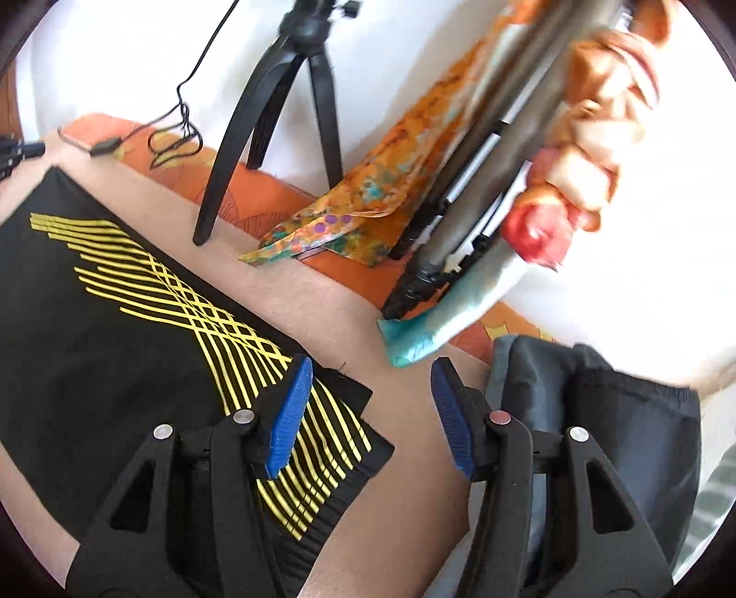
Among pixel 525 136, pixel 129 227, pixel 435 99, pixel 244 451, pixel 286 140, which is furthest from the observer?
pixel 286 140

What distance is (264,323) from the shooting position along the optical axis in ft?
0.59

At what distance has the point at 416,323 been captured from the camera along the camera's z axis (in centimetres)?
17.7

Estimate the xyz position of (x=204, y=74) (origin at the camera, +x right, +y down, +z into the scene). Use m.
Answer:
(-0.165, -0.218, 0.186)

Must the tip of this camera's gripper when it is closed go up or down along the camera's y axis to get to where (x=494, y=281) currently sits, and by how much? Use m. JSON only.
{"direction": "up", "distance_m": 0.042}

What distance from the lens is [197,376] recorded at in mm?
138

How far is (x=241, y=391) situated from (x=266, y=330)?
46 mm

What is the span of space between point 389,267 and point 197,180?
0.683 feet

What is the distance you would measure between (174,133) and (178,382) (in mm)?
315

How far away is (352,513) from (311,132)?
283 millimetres

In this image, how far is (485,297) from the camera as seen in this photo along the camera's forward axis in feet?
0.45

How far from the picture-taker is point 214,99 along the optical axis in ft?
0.68

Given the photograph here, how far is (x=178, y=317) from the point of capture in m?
0.15

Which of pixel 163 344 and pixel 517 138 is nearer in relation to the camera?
pixel 517 138

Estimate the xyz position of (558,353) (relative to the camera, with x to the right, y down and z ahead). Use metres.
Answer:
(0.136, 0.044, 0.169)

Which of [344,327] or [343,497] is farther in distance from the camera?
[344,327]

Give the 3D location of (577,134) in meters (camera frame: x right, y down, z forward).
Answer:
(0.072, -0.055, 0.067)

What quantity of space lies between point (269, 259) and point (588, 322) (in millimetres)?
318

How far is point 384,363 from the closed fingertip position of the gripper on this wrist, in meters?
0.07

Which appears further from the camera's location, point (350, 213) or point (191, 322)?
point (350, 213)

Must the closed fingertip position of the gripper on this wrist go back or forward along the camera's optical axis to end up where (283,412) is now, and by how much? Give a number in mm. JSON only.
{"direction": "back", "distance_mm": 50}

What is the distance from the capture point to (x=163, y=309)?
15.0cm

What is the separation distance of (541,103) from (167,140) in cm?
37.6

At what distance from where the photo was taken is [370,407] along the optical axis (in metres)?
0.18

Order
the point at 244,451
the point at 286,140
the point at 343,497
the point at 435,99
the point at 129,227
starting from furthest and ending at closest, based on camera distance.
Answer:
the point at 286,140 > the point at 129,227 > the point at 435,99 > the point at 343,497 > the point at 244,451

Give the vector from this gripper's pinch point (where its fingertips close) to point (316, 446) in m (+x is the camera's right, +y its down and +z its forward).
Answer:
(-0.028, 0.043, 0.000)

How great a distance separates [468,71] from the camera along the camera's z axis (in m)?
0.11
